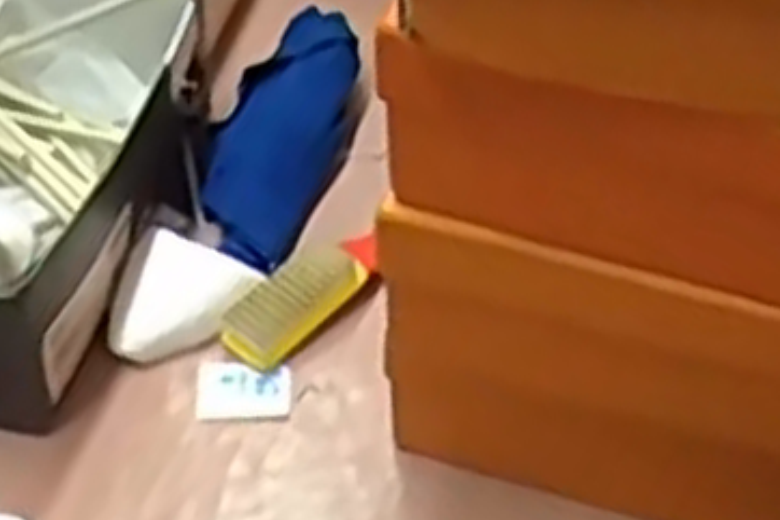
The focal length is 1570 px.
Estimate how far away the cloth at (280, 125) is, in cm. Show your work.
Opposite edges: (349, 21), (220, 241)
Actual span ≈ 14.1 cm
Span in the image = sqrt((349 - 220)^2 + (241 - 21)^2) = 255 px
Depth = focal length * actual span / span in the image = 1570 * 14.1 / 255 = 86.8 cm
